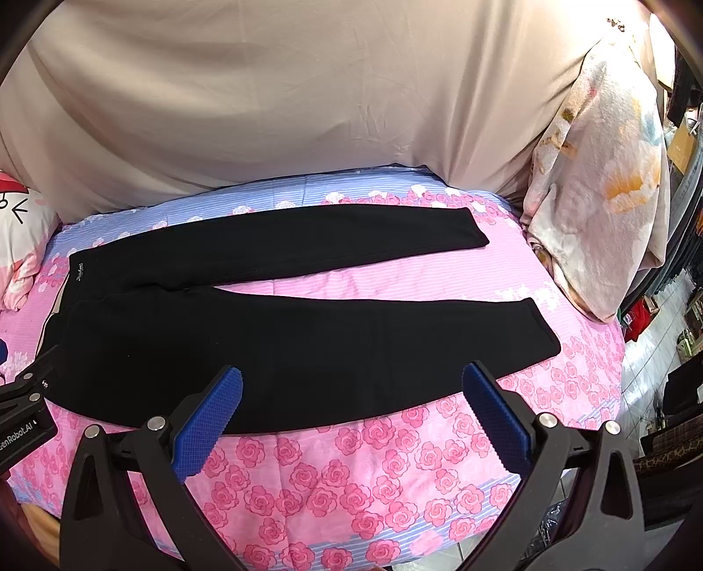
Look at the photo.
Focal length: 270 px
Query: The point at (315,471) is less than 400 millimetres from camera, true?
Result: Yep.
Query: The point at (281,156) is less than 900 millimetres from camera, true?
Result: Yep.
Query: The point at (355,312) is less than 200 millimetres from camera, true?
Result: Nope.
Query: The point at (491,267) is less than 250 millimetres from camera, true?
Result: Nope.
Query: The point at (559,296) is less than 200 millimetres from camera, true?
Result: Nope.
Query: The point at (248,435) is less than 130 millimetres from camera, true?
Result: Nope.
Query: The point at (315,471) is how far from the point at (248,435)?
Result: ~92 millimetres.
